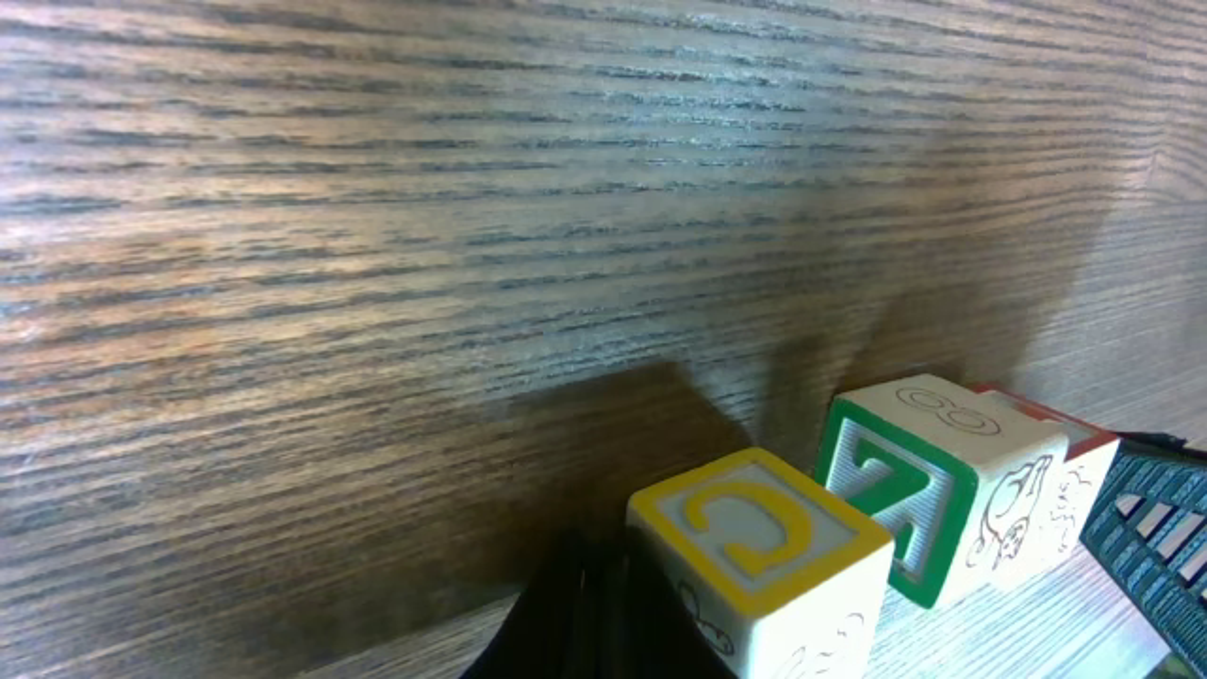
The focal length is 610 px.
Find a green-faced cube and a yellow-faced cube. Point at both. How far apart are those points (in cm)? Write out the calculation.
Green-faced cube: at (940, 461), depth: about 10.2 cm
Yellow-faced cube: at (774, 555), depth: about 8.7 cm
Difference across the image: about 3.4 cm
Depth difference = 10.2 - 8.7 = 1.5 cm
Straight-line distance = sqrt(difference across the image^2 + depth difference^2) = sqrt(3.4^2 + 1.5^2) = 3.7 cm
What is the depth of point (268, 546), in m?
0.073
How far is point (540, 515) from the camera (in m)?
0.093
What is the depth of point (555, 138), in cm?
7.4
